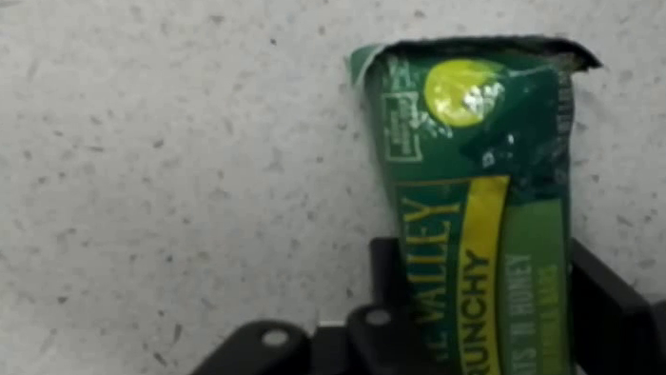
Operator: Less than 0.34 meters between the lens and the spot at pixel (510, 20)?
Robot: yes
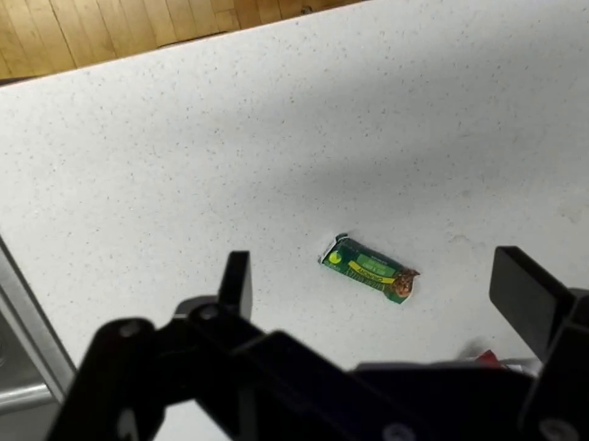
Operator: Less than 0.3 meters between the lens and the spot at pixel (331, 339)?
Robot: no
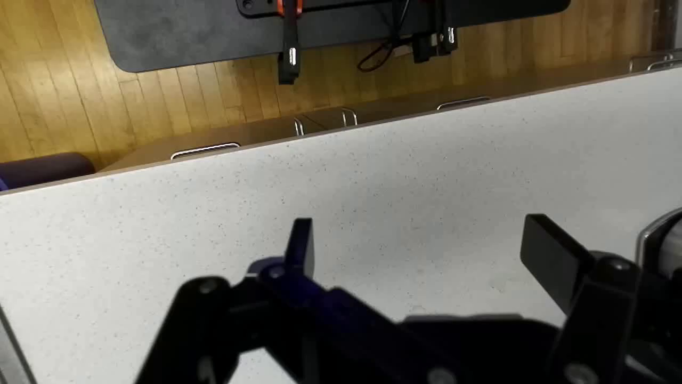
Operator: Less than 0.98 meters between the lens and the spot at pixel (640, 35)?
Robot: no
